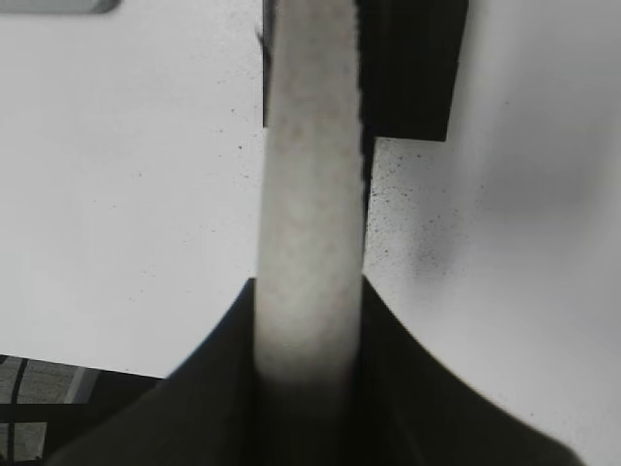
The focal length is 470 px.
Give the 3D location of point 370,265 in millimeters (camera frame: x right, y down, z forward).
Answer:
(28, 24, 231)

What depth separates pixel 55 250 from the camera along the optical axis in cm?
25.5

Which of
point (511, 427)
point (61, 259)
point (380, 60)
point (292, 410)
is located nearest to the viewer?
point (511, 427)

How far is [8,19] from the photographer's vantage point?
206 millimetres

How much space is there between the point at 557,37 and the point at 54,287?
0.891 feet

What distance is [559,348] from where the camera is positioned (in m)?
0.23

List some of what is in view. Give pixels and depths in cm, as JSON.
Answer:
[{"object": "knife handle", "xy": [310, 176], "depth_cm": 8.6}, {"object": "holder", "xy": [413, 69], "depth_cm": 18.7}]

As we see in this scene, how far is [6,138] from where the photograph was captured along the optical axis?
0.23 metres

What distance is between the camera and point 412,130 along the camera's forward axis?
19.7cm

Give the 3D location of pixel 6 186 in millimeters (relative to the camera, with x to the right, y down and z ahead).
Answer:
(-155, -14, 242)

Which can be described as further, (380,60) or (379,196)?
(379,196)

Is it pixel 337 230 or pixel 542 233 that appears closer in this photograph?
pixel 337 230

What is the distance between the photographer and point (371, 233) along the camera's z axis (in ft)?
0.73

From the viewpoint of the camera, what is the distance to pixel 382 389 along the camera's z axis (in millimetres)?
72

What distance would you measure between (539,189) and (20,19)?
233 millimetres

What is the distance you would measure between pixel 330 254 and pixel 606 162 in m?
0.16

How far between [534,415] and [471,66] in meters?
0.19

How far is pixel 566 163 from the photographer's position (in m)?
0.20
